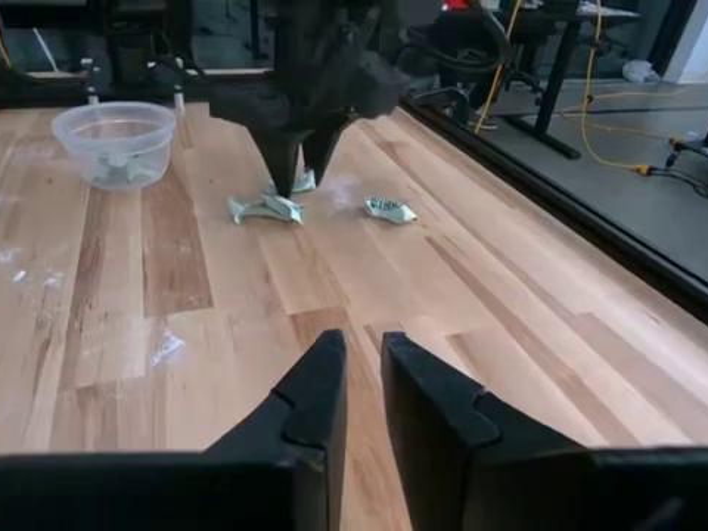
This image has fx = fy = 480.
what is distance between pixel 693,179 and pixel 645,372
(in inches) 123 in
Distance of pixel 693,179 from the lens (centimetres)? 283 cm
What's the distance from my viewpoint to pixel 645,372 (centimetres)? 30 cm
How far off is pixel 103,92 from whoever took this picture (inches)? 23 in
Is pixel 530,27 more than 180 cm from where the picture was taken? yes
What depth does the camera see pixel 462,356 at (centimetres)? 29 cm
